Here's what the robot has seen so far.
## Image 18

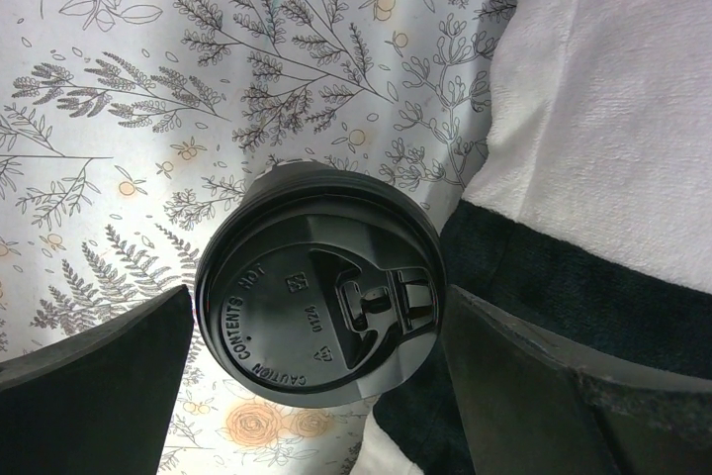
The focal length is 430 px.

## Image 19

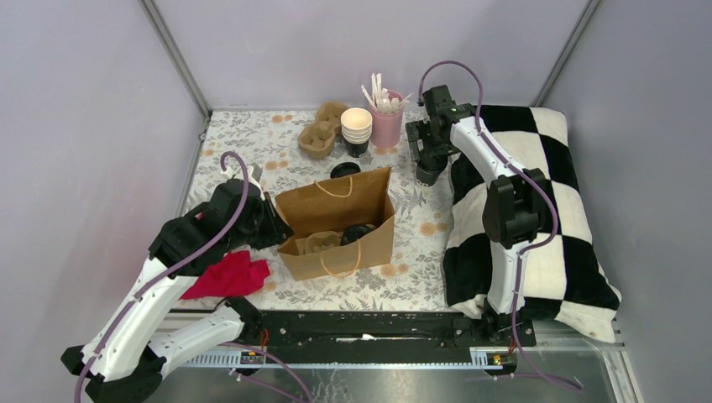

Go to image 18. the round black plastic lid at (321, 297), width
about 8.1 cm
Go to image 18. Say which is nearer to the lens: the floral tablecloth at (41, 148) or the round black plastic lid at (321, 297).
the round black plastic lid
